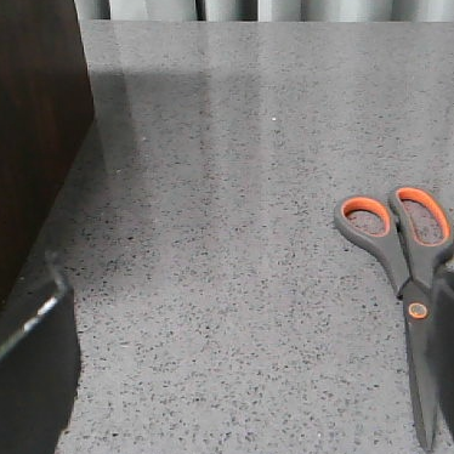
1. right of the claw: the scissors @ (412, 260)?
yes
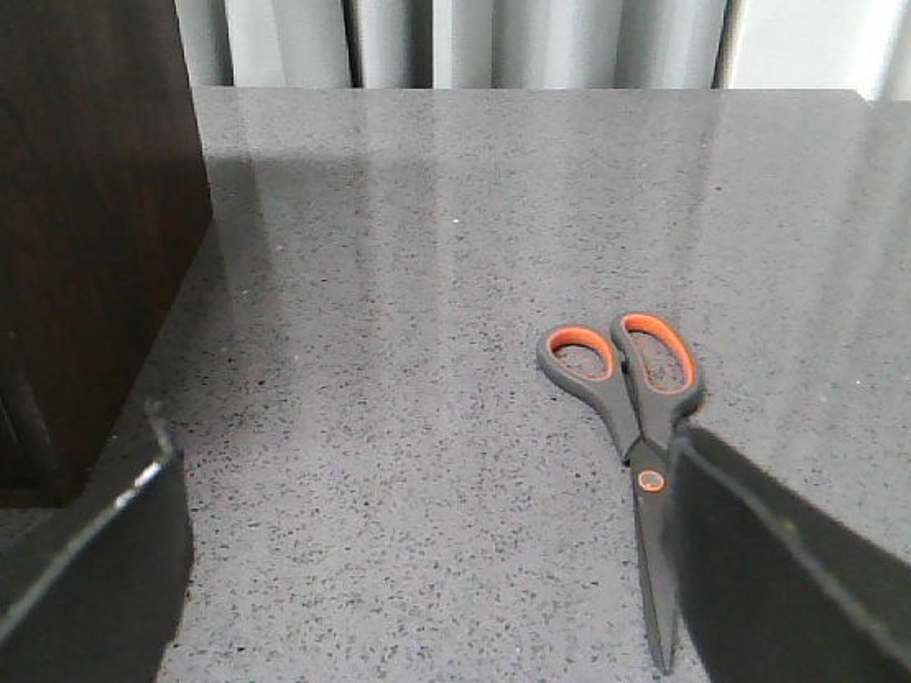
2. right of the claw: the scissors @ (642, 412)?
yes
